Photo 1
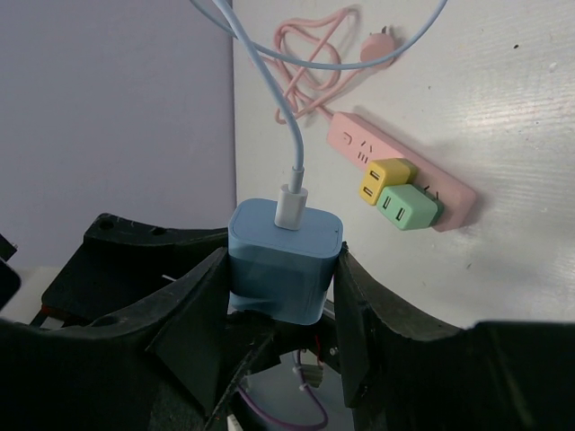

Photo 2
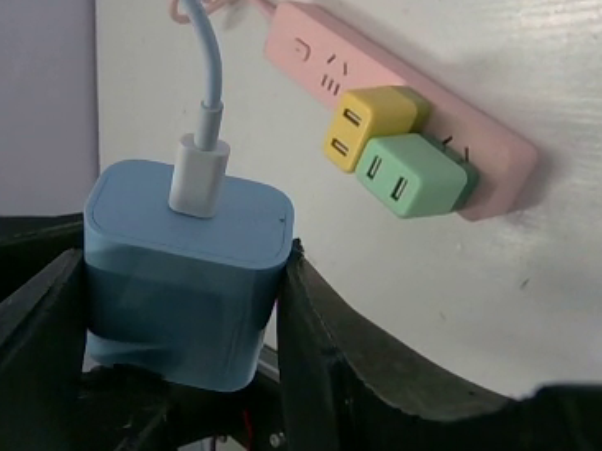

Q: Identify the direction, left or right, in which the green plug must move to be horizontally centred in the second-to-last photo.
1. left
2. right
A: 1
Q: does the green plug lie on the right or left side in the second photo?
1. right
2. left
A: 1
